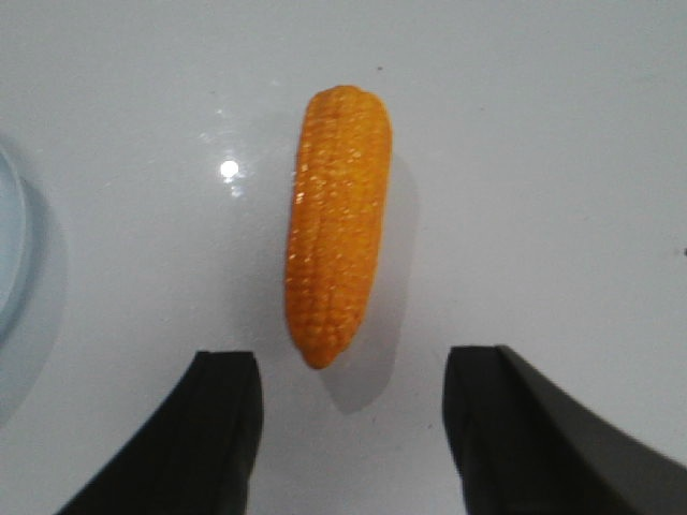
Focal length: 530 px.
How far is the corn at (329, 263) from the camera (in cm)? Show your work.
Physical size ≈ 13.4 cm
Opposite edges: (317, 368), (352, 86)
Size in the image = √((352 − 317)² + (368 − 86)²) = 284 px
Depth = focal length × physical size / size in the image = 530 × 13.4 / 284 = 25.0 cm
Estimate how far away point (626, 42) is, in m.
0.30
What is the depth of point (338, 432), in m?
0.24
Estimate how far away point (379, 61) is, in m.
0.31
